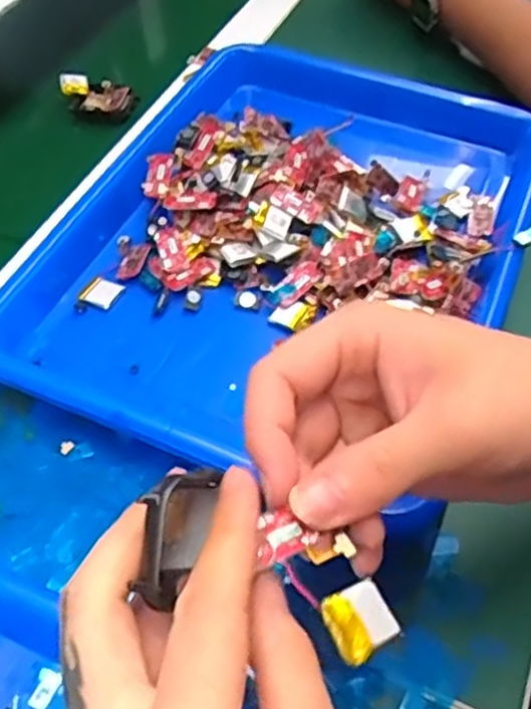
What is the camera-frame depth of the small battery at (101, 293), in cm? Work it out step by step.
Edge pixels: (78, 301), (124, 286)
Physical span across the line of sight ~ 2.8 cm
Span in the image = sqrt((124 - 78)**2 + (301 - 286)**2) = 48 px
Focal length ~ 710 px
Depth = focal length * physical span / span in the image = 710 * 2.8 / 48 = 41.4 cm
